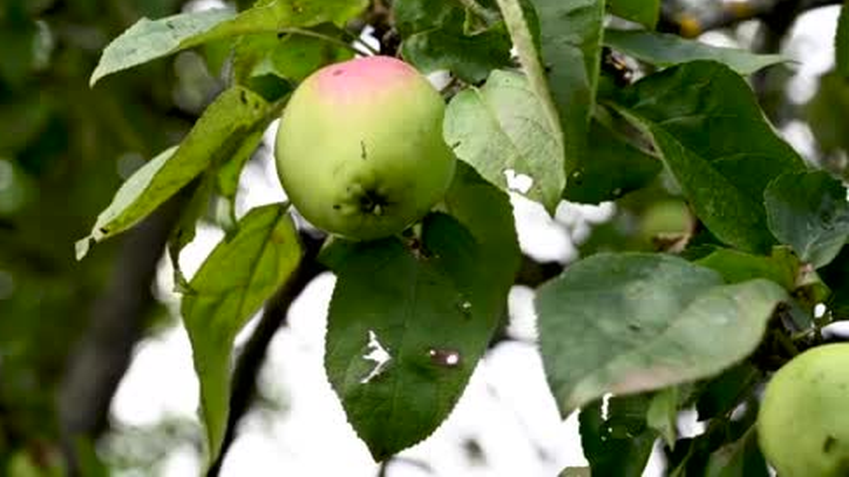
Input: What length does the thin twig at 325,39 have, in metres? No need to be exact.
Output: around 0.03 m
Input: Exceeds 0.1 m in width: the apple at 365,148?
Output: No.
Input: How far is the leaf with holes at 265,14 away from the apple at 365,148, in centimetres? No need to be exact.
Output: ~8 cm
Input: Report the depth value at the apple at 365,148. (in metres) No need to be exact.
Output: I'd say 0.78 m.
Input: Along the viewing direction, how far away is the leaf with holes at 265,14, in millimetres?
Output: Around 829 mm.
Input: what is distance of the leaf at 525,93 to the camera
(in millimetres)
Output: 771 mm or so.
